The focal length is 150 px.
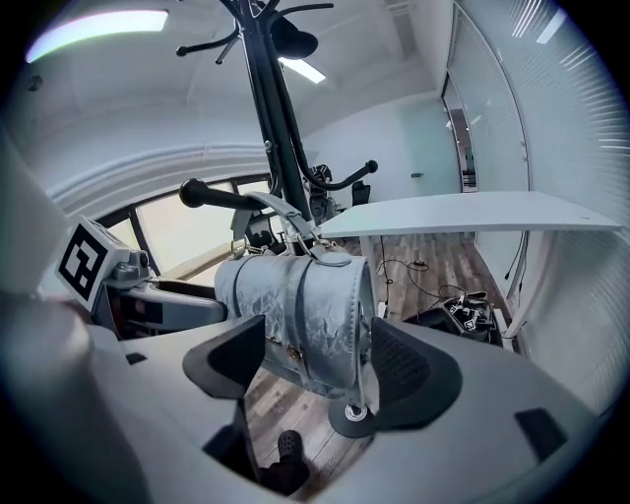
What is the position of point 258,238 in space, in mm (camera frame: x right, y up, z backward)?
(-959, 168, -2374)

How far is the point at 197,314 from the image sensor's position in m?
0.106

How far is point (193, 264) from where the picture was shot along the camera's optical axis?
1.497 m

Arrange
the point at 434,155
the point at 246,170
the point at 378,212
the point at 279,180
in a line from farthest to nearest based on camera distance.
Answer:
the point at 246,170 > the point at 434,155 > the point at 378,212 > the point at 279,180

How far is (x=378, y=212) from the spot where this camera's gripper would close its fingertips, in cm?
61.5

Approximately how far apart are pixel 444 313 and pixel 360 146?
293.8cm

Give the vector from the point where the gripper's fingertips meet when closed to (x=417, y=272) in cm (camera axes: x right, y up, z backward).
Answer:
(116.6, -21.4, -139.2)

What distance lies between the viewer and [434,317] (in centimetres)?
86.6

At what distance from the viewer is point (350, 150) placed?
2.593 m

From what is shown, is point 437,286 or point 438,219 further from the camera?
point 437,286

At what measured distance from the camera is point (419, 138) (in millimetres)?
1871

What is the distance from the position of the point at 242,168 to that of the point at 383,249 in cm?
276.5

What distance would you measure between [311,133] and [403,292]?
137.94 inches

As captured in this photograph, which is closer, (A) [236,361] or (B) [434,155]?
(A) [236,361]

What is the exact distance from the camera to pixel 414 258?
175.2cm

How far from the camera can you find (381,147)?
2.280 metres

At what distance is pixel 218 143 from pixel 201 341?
96.21 inches

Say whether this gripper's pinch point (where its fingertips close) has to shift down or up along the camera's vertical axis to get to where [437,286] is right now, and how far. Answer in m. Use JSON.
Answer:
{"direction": "down", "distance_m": 0.322}

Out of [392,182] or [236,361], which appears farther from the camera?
[392,182]

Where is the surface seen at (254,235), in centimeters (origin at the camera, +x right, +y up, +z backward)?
(-102.5, 21.7, -236.3)

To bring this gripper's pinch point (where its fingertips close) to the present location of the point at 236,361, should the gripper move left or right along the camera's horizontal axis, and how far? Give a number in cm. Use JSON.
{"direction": "left", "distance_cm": 3.0}

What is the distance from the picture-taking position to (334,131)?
2587 millimetres

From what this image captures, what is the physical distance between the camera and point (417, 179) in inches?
86.27

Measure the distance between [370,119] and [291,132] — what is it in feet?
10.341

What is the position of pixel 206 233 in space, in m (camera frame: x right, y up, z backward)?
(-1.806, 0.247, -2.119)

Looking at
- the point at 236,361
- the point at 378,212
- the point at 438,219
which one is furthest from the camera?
the point at 378,212

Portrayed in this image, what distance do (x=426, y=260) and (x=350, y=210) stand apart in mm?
1474
